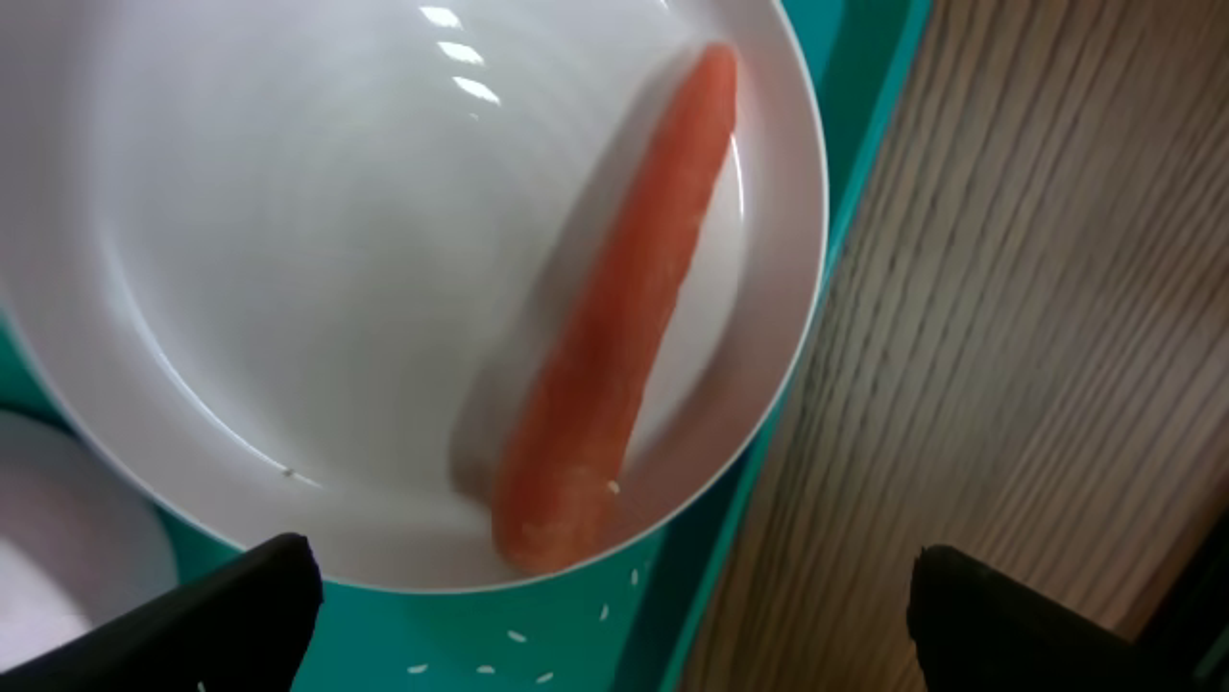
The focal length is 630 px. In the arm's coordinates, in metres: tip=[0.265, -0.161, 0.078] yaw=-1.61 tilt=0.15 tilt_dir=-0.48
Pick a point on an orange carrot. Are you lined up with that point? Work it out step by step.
Orange carrot: at (565, 450)
Where the gripper would land: (595, 399)
Offset right in the picture ≈ -0.008 m
Offset up in the picture ≈ -0.010 m
Picture right, in the arm's axes = (cos(yaw), sin(yaw)) = (cos(-1.61), sin(-1.61)) = (-0.039, -0.999)
Picture up, in the arm's axes = (-sin(yaw), cos(yaw)) = (0.999, -0.039)
Move = offset right × picture right + offset up × picture up = -0.008 × (-0.039, -0.999) + (-0.010) × (0.999, -0.039) = (-0.010, 0.008) m
Target = tip + move = (0.265, -0.161) + (-0.010, 0.008) = (0.255, -0.153) m
Distance to move = √((-0.010)² + 0.008²) = 0.013 m
Lined up (within 0.02 m)? 0.013 < 0.02, so yes
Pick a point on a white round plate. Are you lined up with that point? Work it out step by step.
White round plate: at (313, 175)
Where the gripper would land: (595, 399)
Offset right in the picture ≈ -0.069 m
Offset up in the picture ≈ 0.052 m
Picture right, in the arm's axes = (cos(yaw), sin(yaw)) = (cos(-1.61), sin(-1.61)) = (-0.039, -0.999)
Picture up, in the arm's axes = (-sin(yaw), cos(yaw)) = (0.999, -0.039)
Move = offset right × picture right + offset up × picture up = -0.069 × (-0.039, -0.999) + 0.052 × (0.999, -0.039) = (0.055, 0.067) m
Target = tip + move = (0.265, -0.161) + (0.055, 0.067) = (0.320, -0.094) m
Distance to move = √(0.055² + 0.067²) = 0.087 m
Lined up (within 0.02 m)? 0.087 ≥ 0.02, so no
